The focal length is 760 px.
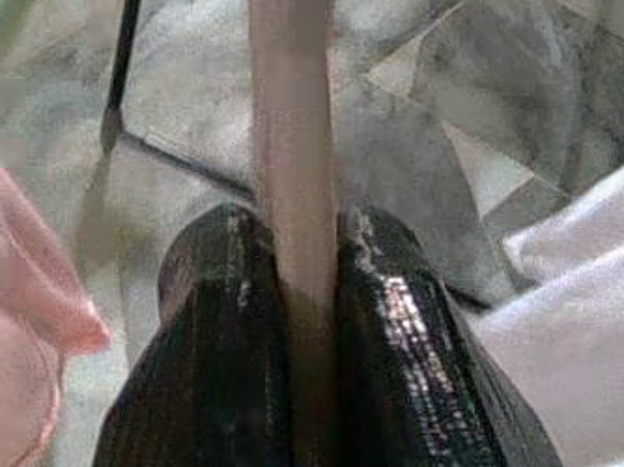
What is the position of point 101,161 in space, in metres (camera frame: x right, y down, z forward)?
(-0.255, -0.086, 0.893)

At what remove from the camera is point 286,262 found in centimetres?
7.7

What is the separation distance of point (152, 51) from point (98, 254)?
299 millimetres

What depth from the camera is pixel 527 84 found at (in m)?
1.052

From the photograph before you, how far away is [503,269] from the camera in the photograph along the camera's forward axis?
91.5cm

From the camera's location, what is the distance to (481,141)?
99.9 centimetres

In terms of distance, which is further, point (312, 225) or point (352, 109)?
point (352, 109)

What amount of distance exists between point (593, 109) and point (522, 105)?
9.7cm

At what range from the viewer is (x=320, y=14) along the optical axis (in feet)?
0.239

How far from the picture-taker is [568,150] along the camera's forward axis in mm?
1011

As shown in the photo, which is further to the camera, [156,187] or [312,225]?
[156,187]

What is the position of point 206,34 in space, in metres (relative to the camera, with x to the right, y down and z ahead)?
(-0.144, -0.270, 1.008)

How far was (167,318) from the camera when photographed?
7.1 cm

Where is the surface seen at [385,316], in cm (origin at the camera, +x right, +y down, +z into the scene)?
(0.6, 0.7, 6.9)

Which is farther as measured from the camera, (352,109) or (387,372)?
(352,109)

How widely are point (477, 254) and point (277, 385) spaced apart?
884mm

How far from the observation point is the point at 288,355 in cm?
6.9

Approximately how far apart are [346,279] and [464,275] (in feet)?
2.801

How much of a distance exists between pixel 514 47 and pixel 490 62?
4.9 cm

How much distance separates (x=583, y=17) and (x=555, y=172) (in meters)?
0.285

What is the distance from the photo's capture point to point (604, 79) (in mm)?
1076
